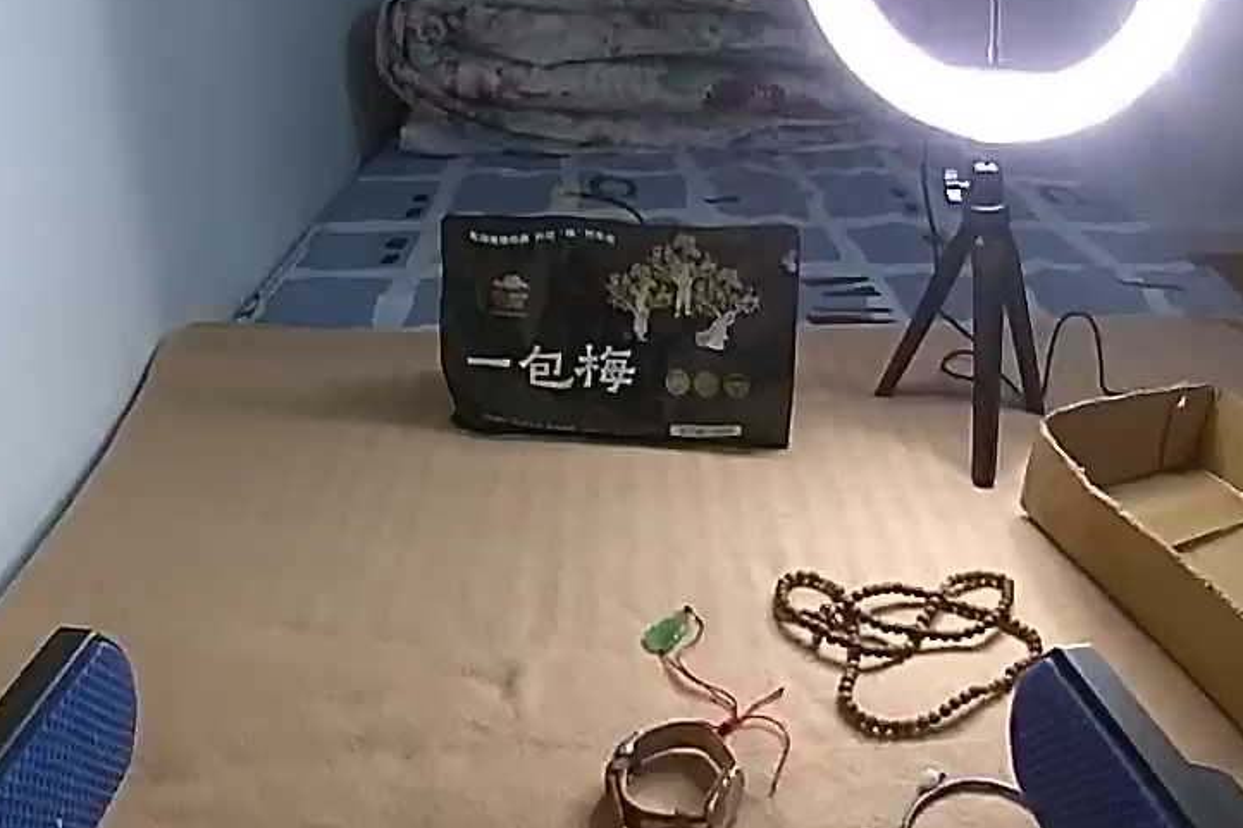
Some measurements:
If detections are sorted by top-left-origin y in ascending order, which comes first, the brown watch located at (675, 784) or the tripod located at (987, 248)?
the tripod

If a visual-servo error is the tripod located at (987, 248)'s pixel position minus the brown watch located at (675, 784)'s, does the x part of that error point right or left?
right

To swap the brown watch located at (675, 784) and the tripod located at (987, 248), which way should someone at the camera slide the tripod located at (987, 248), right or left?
left

